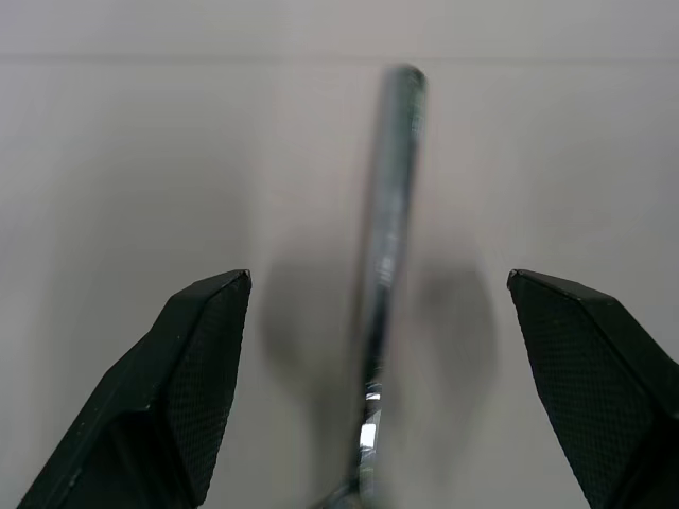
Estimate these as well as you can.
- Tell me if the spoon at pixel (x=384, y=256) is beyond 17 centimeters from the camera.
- no
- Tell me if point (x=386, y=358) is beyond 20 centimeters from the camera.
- no
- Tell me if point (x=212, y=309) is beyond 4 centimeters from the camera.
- yes
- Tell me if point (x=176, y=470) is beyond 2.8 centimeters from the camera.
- yes
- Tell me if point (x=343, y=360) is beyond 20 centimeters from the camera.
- no
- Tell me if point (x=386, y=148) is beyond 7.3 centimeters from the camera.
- yes
